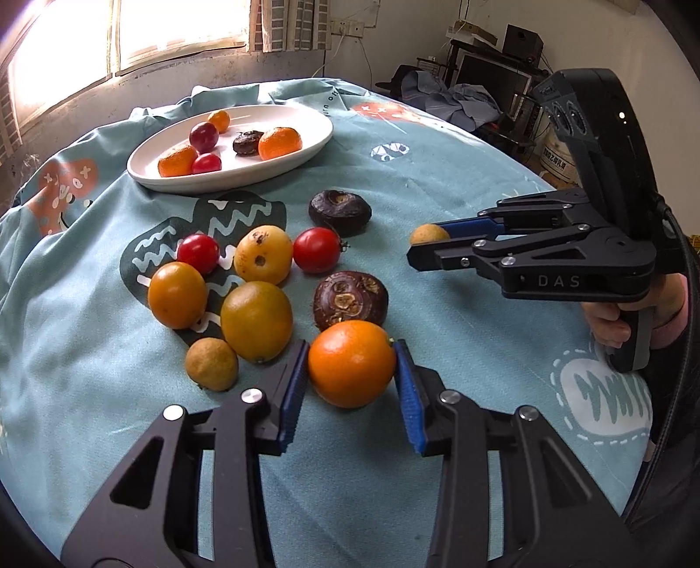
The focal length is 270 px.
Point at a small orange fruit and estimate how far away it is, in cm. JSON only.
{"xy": [353, 355], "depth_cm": 10.1}
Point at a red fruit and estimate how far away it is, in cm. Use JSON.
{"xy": [197, 251], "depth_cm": 15.4}
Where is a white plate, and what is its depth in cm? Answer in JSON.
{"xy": [314, 127], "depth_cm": 31.1}
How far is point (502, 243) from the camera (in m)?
0.118
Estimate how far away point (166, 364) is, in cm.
12.1
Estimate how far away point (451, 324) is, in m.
0.163
